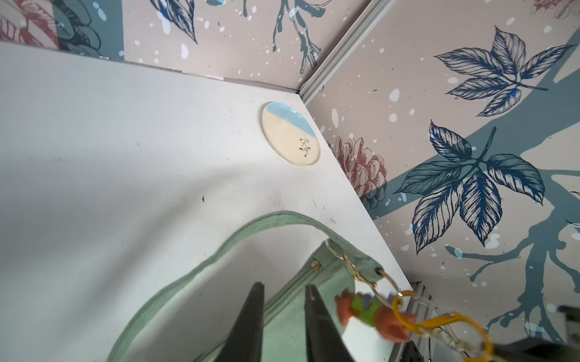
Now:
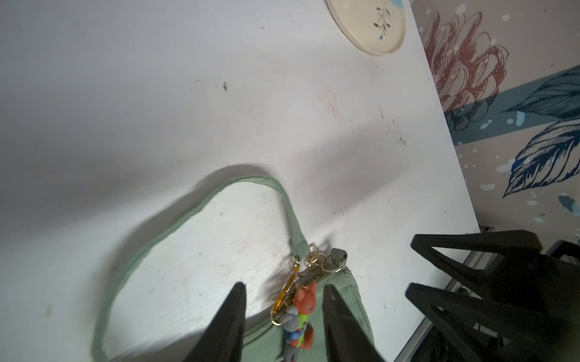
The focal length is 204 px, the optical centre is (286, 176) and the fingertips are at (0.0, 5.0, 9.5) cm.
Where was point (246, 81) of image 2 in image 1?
[217, 194]
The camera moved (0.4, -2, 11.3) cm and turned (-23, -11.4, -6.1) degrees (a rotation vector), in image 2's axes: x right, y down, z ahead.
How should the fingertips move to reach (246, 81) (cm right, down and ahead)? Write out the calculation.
Match in image 1: (217, 194)
Lens distortion: small, but non-square pixels can throw off triangulation
Depth: about 24.7 cm
Right of the camera: about -4.9 cm
Down from the camera: about -10.8 cm
Offset = (right, down, depth) - fingertips = (-4.9, -10.8, 24.7) - (0.0, 5.0, 9.5) = (-4.9, -15.8, 15.2) cm
Would the fingertips close on that exact spot? no
